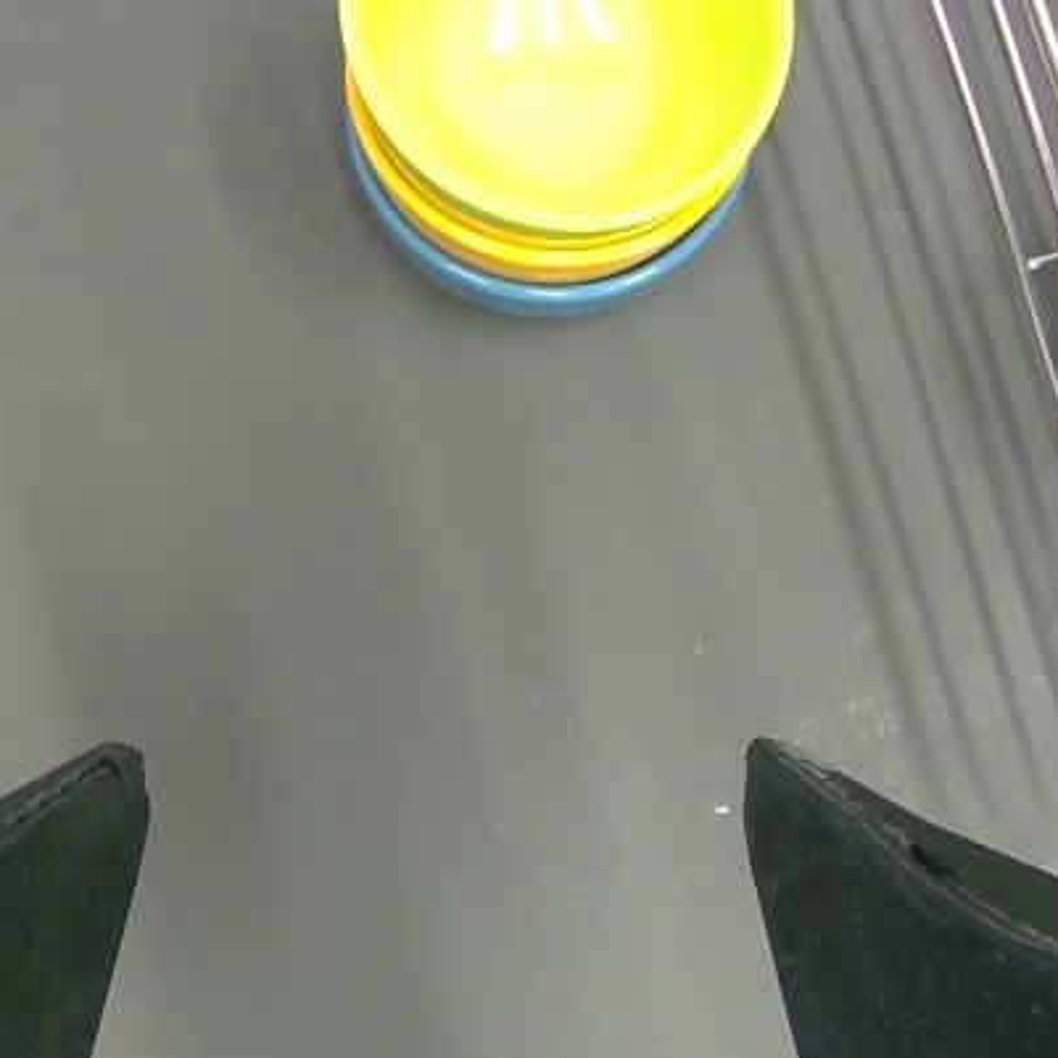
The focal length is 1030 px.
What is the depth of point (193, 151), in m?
0.33
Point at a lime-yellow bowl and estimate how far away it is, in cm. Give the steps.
Location: (552, 117)
Edge pixels: (373, 118), (771, 118)
Size in the image = 771 - 373 = 398 px
Real size ~ 9.9 cm
Distance from the camera = focal length * real size / size in the image = 1030 * 9.9 / 398 = 25.6 cm
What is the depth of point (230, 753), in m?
0.31
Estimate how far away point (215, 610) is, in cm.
31.7
